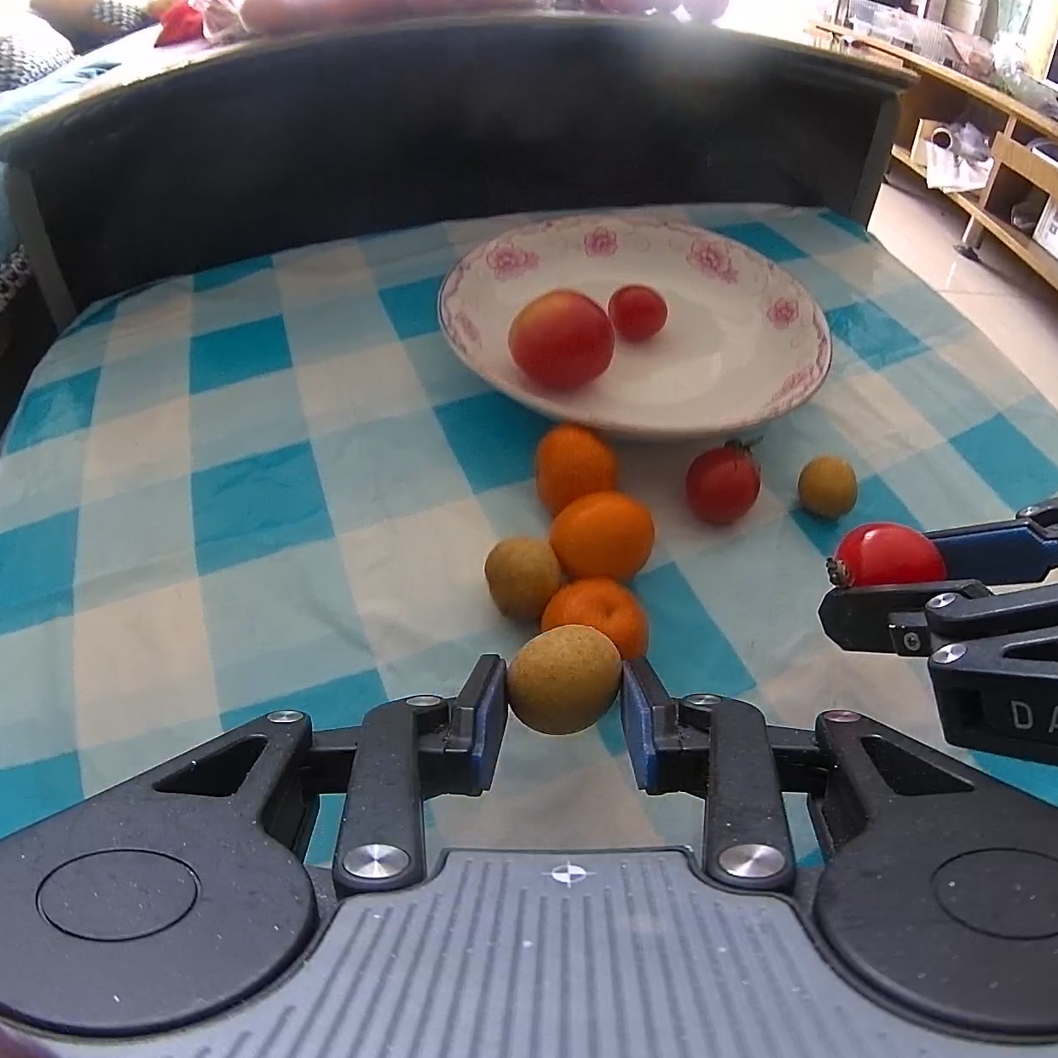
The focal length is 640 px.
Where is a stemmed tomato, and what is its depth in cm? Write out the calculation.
Location: (724, 483)
Edges: (686, 504), (760, 467)
Size in the image = √((760 - 686)² + (504 - 467)²) = 83 px
Real size ≈ 3.2 cm
Distance from the camera = focal length · real size / size in the image = 640 · 3.2 / 83 = 24.7 cm
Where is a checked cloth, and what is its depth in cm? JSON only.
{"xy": [246, 496], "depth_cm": 23.2}
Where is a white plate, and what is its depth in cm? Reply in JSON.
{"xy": [775, 377], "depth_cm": 27.9}
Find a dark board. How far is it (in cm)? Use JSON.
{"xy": [485, 138], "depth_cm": 34.3}
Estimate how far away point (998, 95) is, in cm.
85.0
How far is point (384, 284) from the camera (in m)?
0.34
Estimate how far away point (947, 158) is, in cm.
106.7
